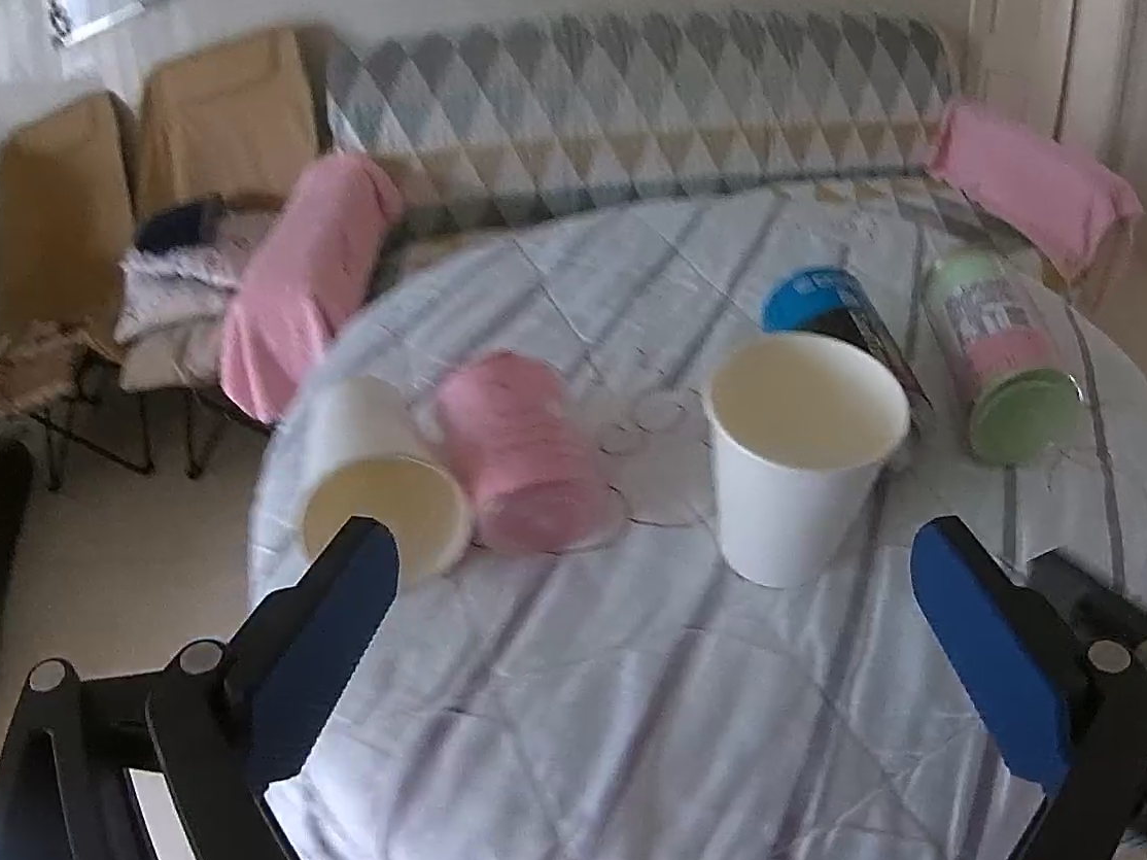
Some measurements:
If the white paper cup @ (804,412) were pushed to the right in the image, would it end up nearer the photo's centre?
(A) no
(B) yes
A
Which sits closer to the frame's left border: the pink canister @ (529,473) or the green-lidded jar?
(A) the pink canister
(B) the green-lidded jar
A
From the camera's view, is the claim 'the white paper cup is not left of the pink canister' mistaken?
(A) no
(B) yes
A
